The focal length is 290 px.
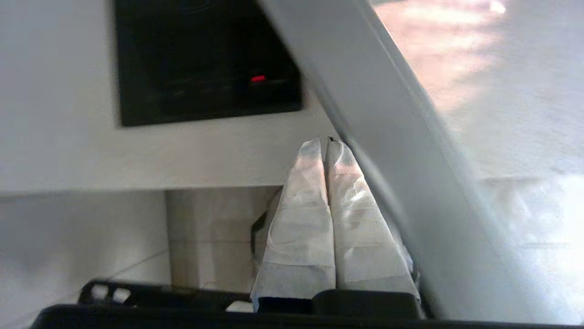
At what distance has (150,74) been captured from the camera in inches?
17.42

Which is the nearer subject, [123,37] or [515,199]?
[515,199]

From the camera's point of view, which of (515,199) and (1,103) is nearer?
(515,199)

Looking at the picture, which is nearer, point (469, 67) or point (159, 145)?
point (469, 67)

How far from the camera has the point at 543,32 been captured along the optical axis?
324 millimetres

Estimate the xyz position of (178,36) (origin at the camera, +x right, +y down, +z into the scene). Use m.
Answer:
(-0.168, -0.188, 0.425)

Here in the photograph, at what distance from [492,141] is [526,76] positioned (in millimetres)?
81

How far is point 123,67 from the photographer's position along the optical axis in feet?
1.494

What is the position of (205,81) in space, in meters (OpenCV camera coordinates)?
(-0.125, -0.120, 0.419)

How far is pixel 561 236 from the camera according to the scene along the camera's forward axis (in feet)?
1.102

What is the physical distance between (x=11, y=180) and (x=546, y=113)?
845 millimetres

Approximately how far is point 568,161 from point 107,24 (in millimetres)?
658

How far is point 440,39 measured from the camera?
348mm

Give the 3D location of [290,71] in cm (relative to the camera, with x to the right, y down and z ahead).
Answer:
(-0.3, -12.3, 38.5)

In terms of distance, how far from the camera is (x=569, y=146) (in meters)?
0.325

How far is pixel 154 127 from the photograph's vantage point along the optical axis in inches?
17.70

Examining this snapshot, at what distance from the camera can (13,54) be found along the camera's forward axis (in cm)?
51.5

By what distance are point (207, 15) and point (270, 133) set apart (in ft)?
0.623

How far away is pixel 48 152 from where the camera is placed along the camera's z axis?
1.673ft

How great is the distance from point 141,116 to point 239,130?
167mm

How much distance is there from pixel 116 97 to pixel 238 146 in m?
0.227
